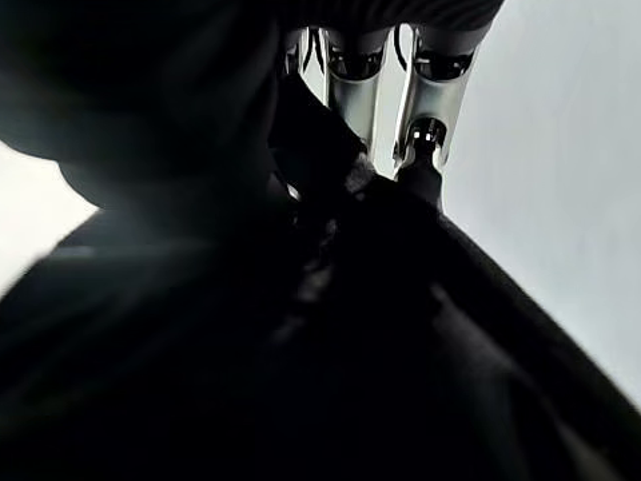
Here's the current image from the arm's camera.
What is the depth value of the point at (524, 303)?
2.6 inches

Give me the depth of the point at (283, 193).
3.3 inches

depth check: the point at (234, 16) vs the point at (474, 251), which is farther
the point at (474, 251)

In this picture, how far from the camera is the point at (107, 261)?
2.7 inches

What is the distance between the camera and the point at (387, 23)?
3.9 inches

